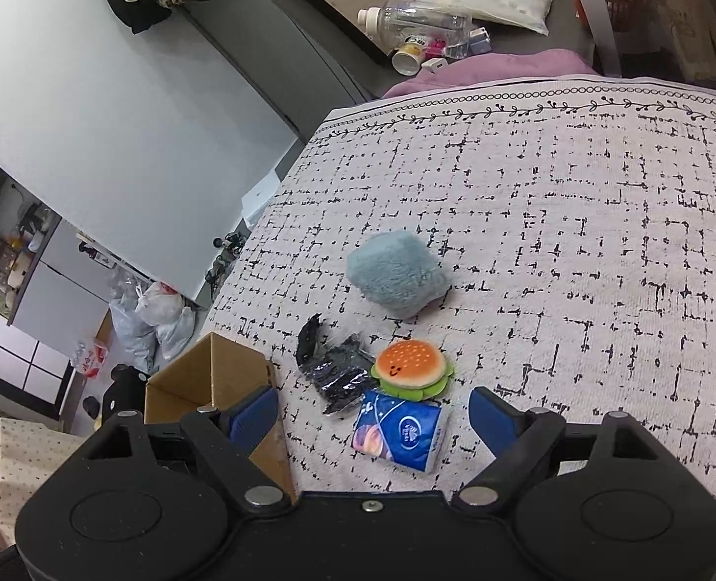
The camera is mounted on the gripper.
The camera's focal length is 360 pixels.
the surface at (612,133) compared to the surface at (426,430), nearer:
surface at (426,430)
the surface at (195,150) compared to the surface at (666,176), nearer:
surface at (666,176)
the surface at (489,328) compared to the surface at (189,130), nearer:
surface at (489,328)
